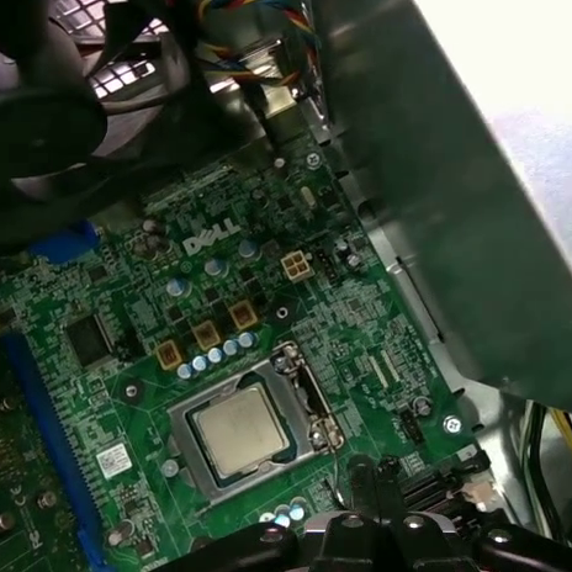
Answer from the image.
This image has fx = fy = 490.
### Does the chip near (88, 337) measure less than 0.033 m from side to side?
(A) No
(B) Yes
(B)

### what depth is the green circuit board near (110, 321) at
(A) 0.22 m
(B) 0.53 m
(C) 0.83 m
(D) 0.34 m
(A)

### What depth would a depth sensor at the camera report for the black fan?
(A) 0.21 m
(B) 0.33 m
(C) 0.13 m
(D) 0.53 m
(C)

### How far away from the viewer does the chip near (88, 337) sit?
(A) 0.43 m
(B) 0.22 m
(B)

